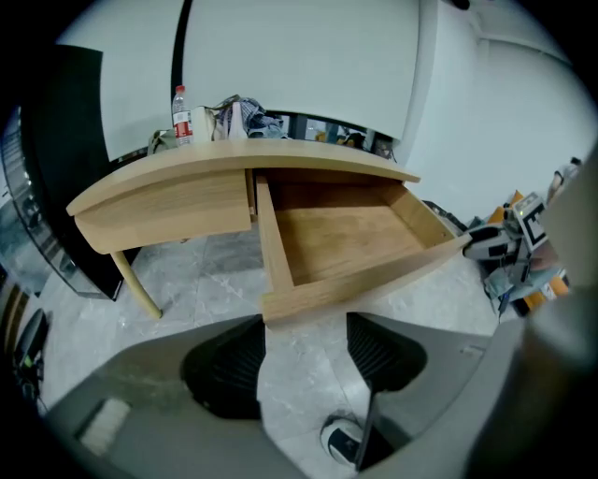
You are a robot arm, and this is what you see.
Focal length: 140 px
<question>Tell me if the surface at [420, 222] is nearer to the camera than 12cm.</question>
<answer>No.</answer>
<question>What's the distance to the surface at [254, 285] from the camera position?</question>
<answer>50.7cm.</answer>
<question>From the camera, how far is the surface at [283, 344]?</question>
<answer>36.9cm.</answer>
